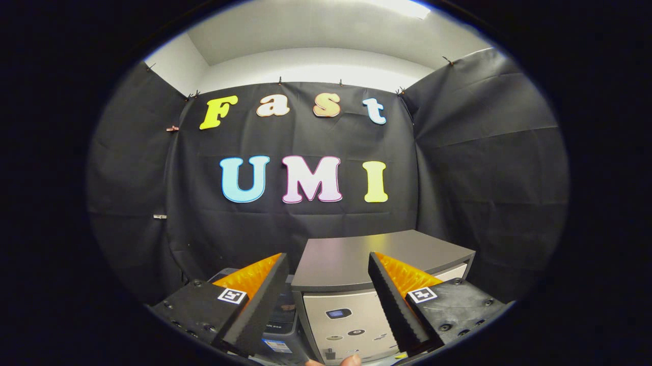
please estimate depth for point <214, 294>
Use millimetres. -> About 56 mm
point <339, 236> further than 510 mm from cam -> Yes
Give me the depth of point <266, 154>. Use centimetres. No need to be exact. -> About 93 cm
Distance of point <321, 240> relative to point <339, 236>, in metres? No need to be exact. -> About 0.48 m
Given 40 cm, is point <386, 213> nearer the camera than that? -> No
